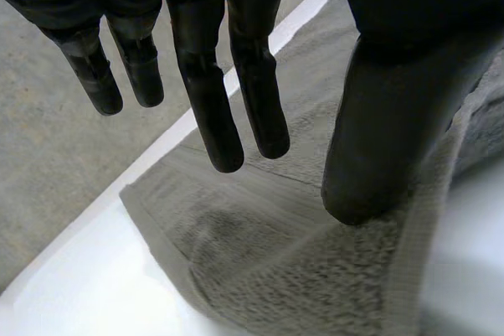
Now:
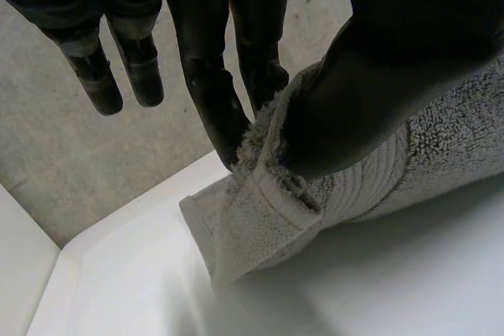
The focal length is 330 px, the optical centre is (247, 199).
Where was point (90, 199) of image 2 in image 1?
[18, 237]
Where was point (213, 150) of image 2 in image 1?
[144, 151]
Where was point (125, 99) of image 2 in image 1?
[27, 116]
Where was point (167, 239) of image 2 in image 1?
[99, 260]
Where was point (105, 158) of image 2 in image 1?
[22, 187]
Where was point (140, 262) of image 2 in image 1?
[72, 295]
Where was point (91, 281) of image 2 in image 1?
[23, 332]
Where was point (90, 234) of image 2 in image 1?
[26, 275]
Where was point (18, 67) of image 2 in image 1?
out of view
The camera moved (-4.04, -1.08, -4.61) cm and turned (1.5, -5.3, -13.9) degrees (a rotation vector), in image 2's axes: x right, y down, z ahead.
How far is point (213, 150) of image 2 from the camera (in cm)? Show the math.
Same point in image 1: (144, 151)
Lens distortion: small
Corrected for the turn = (144, 151) rotated by (-1.5, 5.3, 13.9) degrees = (190, 142)
Disparity in x = 190 - 213 = -23 px
Pixels from centre = 190 - 247 = -57 px
Depth = (focal length · move right - pixels from centre · move ahead) / disparity = (330 · (-4.04) - (-57) · (-4.61)) / (-23) = (-1333.2 - 262.77) / (-23) = -1595.97 / (-23) = 69.4 cm
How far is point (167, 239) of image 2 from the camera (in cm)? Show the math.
Same point in image 1: (99, 260)
Lens distortion: small
Corrected for the turn = (99, 260) rotated by (-1.5, 5.3, 13.9) degrees = (123, 234)
Disparity in x = 123 - 167 = -44 px
Pixels from centre = 123 - 247 = -124 px
Depth = (focal length · move right - pixels from centre · move ahead) / disparity = (330 · (-4.04) - (-124) · (-4.61)) / (-44) = (-1333.2 - 571.64) / (-44) = -1904.84 / (-44) = 43.3 cm
